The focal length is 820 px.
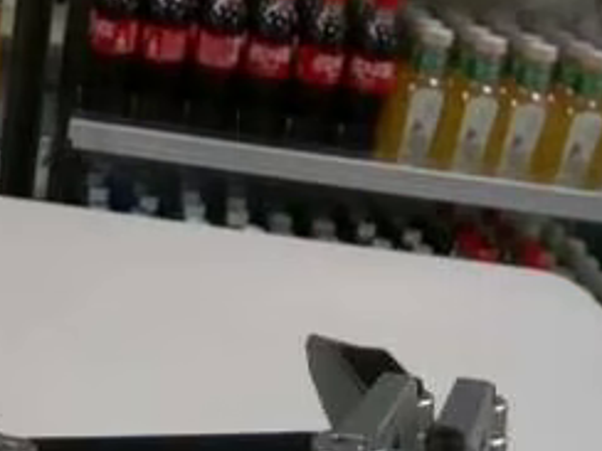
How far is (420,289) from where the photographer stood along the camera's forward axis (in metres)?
0.631

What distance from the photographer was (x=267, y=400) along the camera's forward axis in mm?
450

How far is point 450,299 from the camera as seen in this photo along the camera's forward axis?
24.66 inches

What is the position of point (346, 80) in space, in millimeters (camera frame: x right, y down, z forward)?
(56, -198, 1139)

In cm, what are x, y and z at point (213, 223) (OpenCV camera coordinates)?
(-13.6, -0.4, 123.7)

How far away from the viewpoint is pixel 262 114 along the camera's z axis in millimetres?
1138

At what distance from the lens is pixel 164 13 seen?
106.5 cm

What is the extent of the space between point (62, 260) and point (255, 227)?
26.81 inches

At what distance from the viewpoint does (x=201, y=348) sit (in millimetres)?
479

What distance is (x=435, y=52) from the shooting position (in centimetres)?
114.4

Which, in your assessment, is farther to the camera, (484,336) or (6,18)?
(6,18)

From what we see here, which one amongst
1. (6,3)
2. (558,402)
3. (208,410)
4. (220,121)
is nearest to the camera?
(208,410)

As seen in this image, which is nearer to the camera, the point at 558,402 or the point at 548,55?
the point at 558,402

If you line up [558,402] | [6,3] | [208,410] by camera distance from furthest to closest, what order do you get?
[6,3] → [558,402] → [208,410]

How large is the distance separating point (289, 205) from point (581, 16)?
59.1cm

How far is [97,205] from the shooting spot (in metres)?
1.228

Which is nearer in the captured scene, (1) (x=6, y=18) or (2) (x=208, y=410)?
(2) (x=208, y=410)

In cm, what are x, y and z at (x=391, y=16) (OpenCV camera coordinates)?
(11.4, -28.0, 112.3)

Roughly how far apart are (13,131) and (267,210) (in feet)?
1.538

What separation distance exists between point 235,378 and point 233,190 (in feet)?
2.856

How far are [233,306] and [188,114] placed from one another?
2.079 feet

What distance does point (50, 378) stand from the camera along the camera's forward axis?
41.5 cm

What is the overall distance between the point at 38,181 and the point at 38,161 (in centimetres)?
2.7
